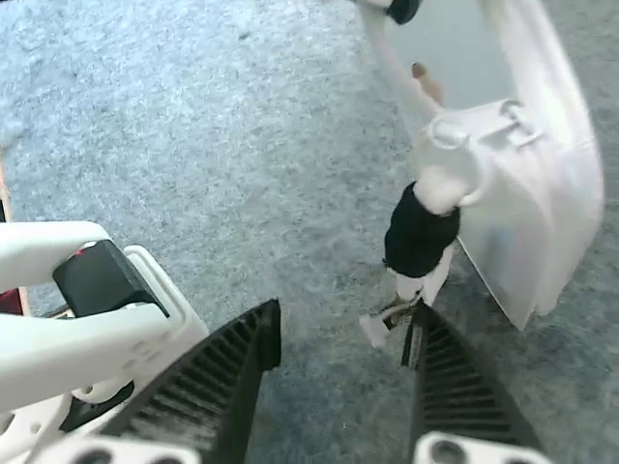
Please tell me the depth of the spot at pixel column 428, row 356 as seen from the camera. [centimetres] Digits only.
10.7
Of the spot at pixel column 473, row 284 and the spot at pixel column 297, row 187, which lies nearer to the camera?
spot at pixel column 473, row 284
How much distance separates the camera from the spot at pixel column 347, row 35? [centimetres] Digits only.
45.3
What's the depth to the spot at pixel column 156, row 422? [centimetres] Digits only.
8.2
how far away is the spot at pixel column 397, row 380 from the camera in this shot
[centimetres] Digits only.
27.3
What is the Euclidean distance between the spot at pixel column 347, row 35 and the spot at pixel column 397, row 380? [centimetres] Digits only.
34.8
